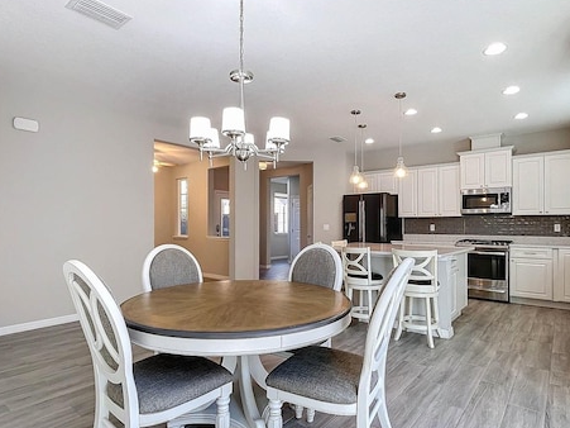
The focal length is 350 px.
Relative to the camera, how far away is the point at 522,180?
5113mm

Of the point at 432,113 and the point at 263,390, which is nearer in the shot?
the point at 263,390

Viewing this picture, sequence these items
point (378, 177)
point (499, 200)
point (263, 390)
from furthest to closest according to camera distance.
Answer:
1. point (378, 177)
2. point (499, 200)
3. point (263, 390)

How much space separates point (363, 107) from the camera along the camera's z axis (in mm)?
4286

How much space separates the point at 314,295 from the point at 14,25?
2.91 meters

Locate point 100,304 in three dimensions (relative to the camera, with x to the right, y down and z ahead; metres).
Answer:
(-0.72, 0.36, 1.39)

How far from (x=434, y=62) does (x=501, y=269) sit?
3445mm

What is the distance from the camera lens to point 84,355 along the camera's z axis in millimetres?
3121

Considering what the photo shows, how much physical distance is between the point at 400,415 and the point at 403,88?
10.1 ft

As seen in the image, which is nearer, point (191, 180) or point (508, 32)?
point (508, 32)

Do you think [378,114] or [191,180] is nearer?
[378,114]

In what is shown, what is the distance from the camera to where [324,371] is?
1.63 meters

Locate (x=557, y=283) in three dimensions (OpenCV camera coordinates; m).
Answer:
(3.79, 0.96, 4.64)

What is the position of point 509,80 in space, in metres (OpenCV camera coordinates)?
(2.28, -1.34, 3.47)

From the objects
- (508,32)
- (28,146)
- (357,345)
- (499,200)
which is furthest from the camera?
(499,200)

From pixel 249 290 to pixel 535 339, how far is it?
3118 millimetres

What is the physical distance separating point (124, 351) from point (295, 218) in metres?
9.74

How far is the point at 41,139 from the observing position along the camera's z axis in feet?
13.4

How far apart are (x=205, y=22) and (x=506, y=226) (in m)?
5.37

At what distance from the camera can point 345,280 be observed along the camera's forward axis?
393 centimetres

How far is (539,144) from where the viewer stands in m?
5.29

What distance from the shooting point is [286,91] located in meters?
3.81

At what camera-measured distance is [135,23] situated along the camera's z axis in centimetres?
258
